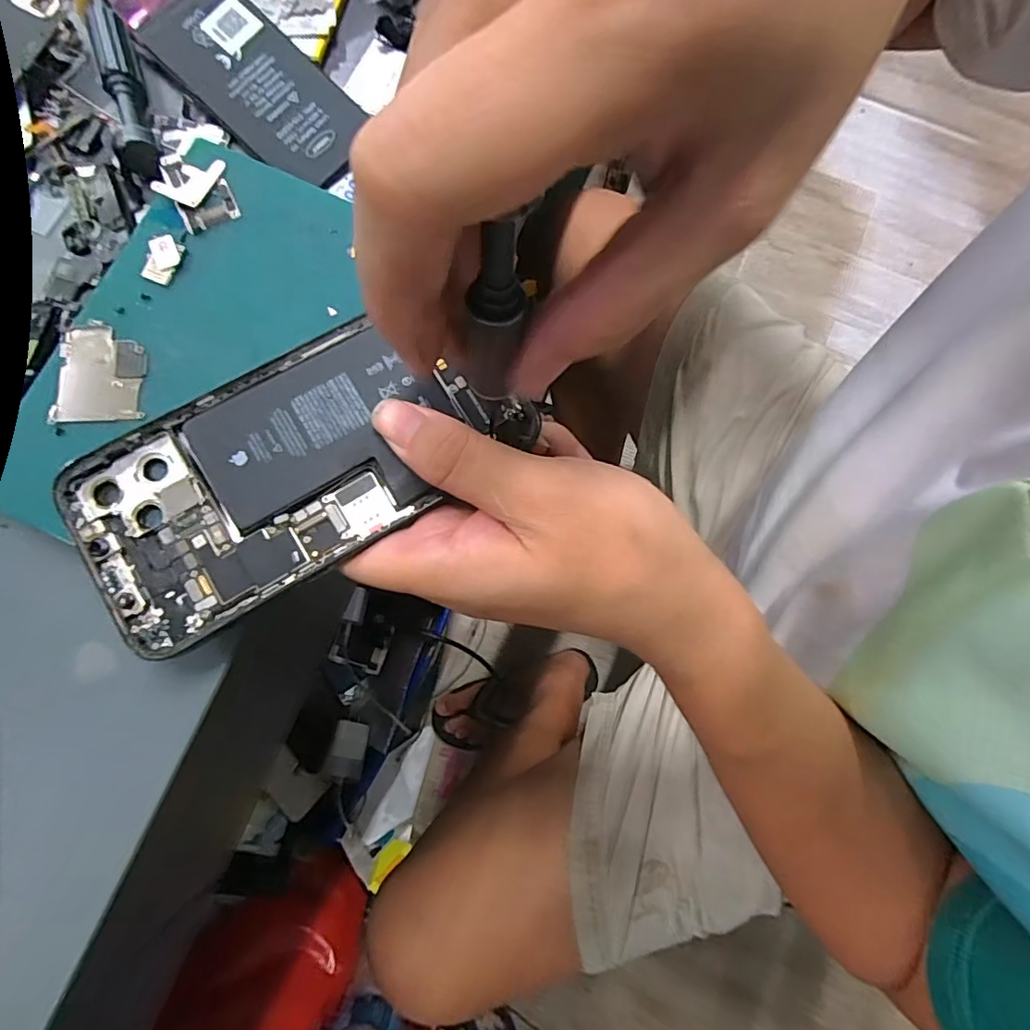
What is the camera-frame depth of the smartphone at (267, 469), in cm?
19.4
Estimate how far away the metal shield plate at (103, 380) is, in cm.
20.2
